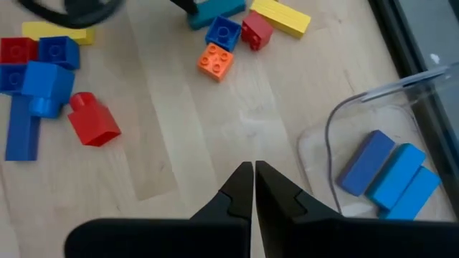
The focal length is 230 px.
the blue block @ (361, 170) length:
7.7 centimetres.
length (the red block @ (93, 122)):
6.1 centimetres.
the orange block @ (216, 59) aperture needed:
3.4 centimetres.
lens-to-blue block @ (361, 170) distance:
25.5 centimetres.
